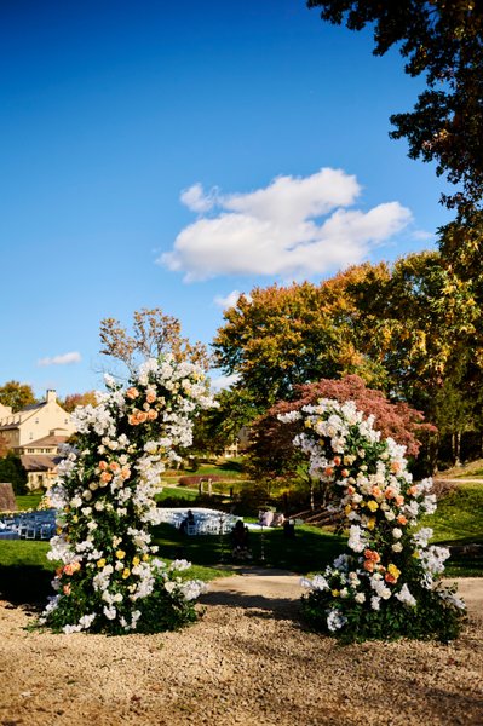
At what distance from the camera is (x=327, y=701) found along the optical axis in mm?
5695

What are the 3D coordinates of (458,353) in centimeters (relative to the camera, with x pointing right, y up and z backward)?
(533, 22, -1366)

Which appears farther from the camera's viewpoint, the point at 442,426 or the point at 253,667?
the point at 442,426

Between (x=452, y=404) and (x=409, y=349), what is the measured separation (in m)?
19.3

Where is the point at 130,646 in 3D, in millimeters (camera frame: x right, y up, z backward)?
(-1531, -3901, -7625)

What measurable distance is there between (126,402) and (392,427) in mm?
16123

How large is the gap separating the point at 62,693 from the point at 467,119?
11181 mm

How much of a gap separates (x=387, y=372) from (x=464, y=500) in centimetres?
810

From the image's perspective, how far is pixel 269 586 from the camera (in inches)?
487

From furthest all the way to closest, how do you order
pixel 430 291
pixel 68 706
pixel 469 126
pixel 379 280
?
pixel 379 280, pixel 430 291, pixel 469 126, pixel 68 706

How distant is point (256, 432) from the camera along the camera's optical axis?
26.2 metres

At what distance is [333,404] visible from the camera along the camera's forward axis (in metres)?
8.79

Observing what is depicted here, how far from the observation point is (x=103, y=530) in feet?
27.8

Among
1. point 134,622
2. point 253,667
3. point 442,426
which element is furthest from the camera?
point 442,426

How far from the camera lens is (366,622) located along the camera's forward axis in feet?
26.0

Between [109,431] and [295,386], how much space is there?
18.7m

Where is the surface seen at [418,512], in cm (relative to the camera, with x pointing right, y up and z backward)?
(261, -221, -820)

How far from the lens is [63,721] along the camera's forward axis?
532 cm

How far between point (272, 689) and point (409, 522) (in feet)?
11.0

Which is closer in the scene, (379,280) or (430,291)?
(430,291)

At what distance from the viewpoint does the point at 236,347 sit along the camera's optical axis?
34344 millimetres

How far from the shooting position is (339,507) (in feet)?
27.9
